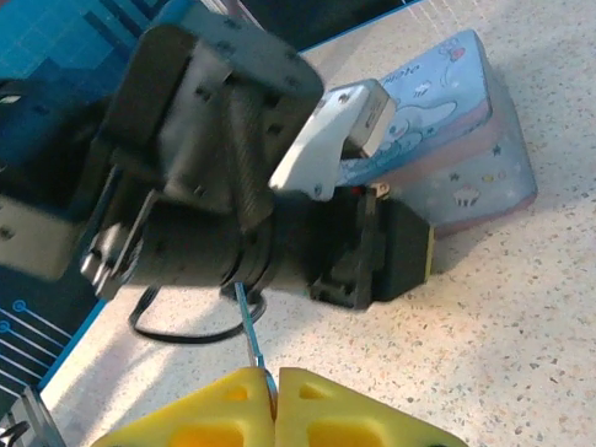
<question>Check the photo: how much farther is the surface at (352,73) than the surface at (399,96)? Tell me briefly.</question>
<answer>By about 0.309 m.</answer>
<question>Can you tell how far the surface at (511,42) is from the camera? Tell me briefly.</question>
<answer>Around 0.455 m.</answer>
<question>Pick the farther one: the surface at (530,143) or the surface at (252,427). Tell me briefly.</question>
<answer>The surface at (530,143) sits farther back.</answer>
